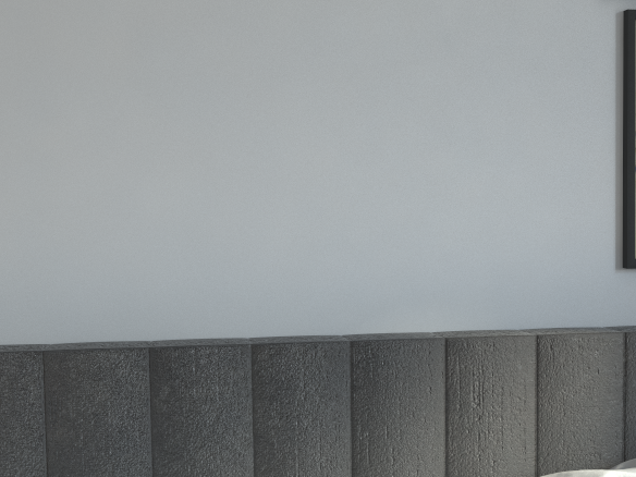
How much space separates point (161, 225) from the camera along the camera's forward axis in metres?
1.77

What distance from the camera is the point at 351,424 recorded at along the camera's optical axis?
1.65 meters

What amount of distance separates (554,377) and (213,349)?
605 millimetres

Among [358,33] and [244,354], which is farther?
[358,33]

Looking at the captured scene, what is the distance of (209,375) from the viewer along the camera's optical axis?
63.5 inches

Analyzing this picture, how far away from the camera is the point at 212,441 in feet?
5.30

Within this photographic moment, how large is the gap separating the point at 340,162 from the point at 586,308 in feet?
1.85

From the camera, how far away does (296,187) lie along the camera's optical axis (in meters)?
1.80

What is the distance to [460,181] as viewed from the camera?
1.84 meters

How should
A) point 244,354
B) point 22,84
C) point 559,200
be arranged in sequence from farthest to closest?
point 559,200 → point 22,84 → point 244,354

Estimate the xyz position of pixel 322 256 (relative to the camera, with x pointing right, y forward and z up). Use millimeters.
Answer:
(9, 1806, -34)

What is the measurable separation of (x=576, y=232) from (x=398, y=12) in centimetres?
55

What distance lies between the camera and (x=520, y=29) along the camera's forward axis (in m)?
1.86

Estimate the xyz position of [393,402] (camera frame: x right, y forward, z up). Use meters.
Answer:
(0.13, 1.66, -0.28)

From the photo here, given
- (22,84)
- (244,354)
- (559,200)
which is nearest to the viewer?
(244,354)

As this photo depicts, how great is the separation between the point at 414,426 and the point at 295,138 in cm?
57

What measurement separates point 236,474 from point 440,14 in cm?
92

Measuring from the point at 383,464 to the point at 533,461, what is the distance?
274 mm

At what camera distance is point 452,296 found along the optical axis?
1.84 meters

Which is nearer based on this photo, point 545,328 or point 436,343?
point 436,343

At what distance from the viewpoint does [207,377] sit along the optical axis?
1613 millimetres

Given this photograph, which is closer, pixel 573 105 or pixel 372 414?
pixel 372 414

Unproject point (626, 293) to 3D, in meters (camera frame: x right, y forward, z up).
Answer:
(0.61, 1.89, -0.11)
